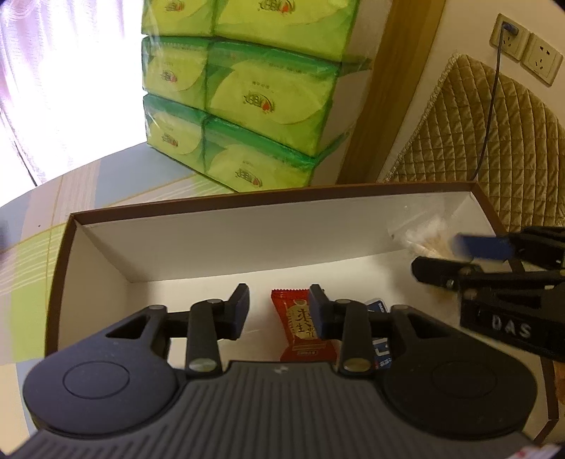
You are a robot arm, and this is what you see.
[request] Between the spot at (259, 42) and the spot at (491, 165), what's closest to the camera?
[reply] The spot at (259, 42)
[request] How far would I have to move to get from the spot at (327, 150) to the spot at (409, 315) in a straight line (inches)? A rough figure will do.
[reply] ~7 in
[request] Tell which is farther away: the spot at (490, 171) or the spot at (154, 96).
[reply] The spot at (490, 171)
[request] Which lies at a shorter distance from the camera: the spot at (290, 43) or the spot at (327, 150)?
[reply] The spot at (290, 43)
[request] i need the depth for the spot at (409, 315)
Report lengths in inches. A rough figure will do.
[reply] ~3 in
